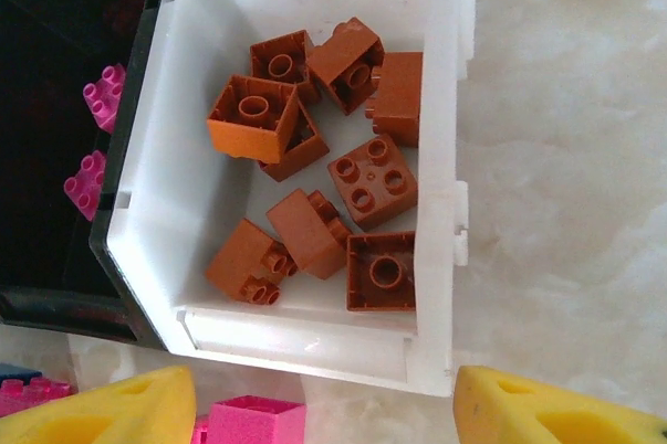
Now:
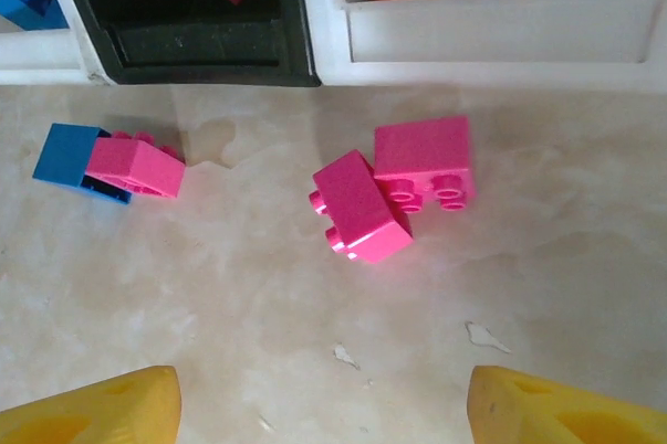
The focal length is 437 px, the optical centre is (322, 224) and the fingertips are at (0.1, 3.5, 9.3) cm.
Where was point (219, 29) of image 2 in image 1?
[83, 305]
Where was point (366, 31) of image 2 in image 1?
[202, 331]
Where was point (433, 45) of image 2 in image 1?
[257, 347]
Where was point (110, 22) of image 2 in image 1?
out of view
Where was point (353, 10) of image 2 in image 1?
[187, 314]
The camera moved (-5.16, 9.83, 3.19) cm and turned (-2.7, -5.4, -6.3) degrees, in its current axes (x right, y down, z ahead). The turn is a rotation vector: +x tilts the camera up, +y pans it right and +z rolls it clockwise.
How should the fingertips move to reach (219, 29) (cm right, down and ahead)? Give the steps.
In image 1: (83, 305)
Lens distortion: small
Corrected for the turn = (83, 305) rotated by (2.7, 5.4, 6.3) degrees = (129, 258)
Disparity in y = 258 - 29 = 229 px
Pixels from centre = 258 - 224 = 34 px
Depth = (focal length * move down - pixels from centre * move ahead) / disparity = (437 * 9.83 - 34 * 3.19) / 229 = (4295.71 - 108.46) / 229 = 4187.25 / 229 = 18.3 cm
Right of the camera = (x - centre x) * depth / focal length = (219 - 322) * 18.3 / 437 = -4.3 cm
Down from the camera = (y - centre y) * depth / focal length = (29 - 224) * 18.3 / 437 = -8.2 cm
From the fingertips = (right, down, depth) - fingertips = (-4.3, -8.2, 18.3) - (0.1, 3.5, 9.3) = (-4.4, -11.7, 9.0) cm
Between the fingers? no
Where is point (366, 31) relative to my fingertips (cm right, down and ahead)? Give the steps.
In image 1: (202, 331)
Lens distortion: small
Corrected for the turn = (202, 331) rotated by (2.7, 5.4, 6.3) degrees = (237, 296)
Disparity in y = 296 - 31 = 265 px
Pixels from centre = 296 - 224 = 72 px
Depth = (focal length * move down - pixels from centre * move ahead) / disparity = (437 * 9.83 - 72 * 3.19) / 265 = (4295.71 - 229.68) / 265 = 4066.03 / 265 = 15.3 cm
Right of the camera = (x - centre x) * depth / focal length = (366 - 322) * 15.3 / 437 = 1.5 cm
Down from the camera = (y - centre y) * depth / focal length = (31 - 224) * 15.3 / 437 = -6.8 cm
From the fingertips = (right, down, depth) - fingertips = (1.5, -6.8, 15.3) - (0.1, 3.5, 9.3) = (1.4, -10.3, 6.0) cm
Between the fingers? no
